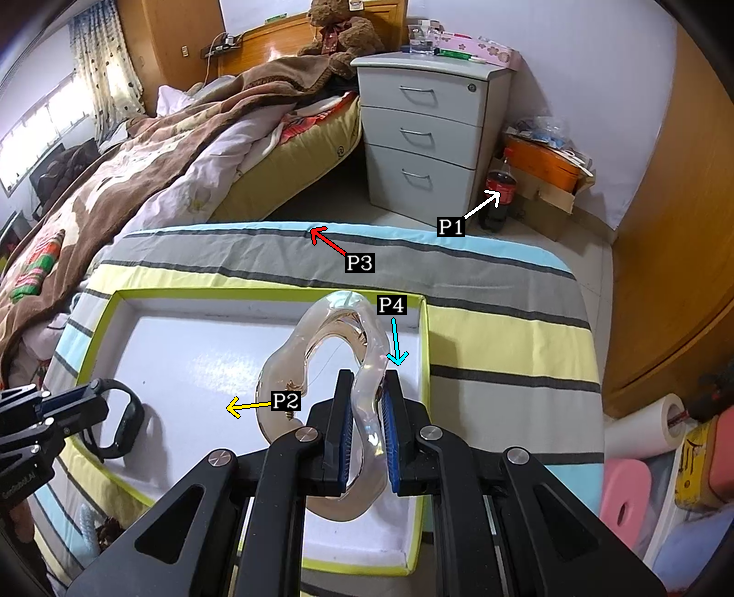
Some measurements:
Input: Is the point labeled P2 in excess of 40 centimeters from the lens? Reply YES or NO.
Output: NO.
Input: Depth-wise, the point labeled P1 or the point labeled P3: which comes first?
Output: The point labeled P3.
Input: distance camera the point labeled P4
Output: 17.4 centimeters.
